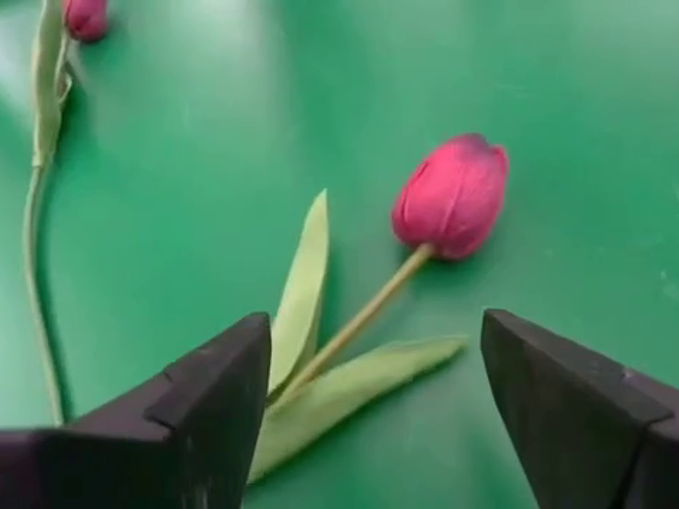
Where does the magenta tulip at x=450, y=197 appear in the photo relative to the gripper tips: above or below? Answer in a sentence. The magenta tulip at x=450, y=197 appears above the gripper tips in the photo.
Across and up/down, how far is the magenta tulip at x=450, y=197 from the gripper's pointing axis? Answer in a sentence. The alignment correction needed for the magenta tulip at x=450, y=197 in the end effector's frame is 2.6 cm right and 2.2 cm up.
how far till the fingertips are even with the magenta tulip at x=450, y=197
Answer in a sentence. Counting only the direction the gripper points, the magenta tulip at x=450, y=197 is ahead of the jaw tips by 4.2 cm.
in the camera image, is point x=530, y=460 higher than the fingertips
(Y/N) N.
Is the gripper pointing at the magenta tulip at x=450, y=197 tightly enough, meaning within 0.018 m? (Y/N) N
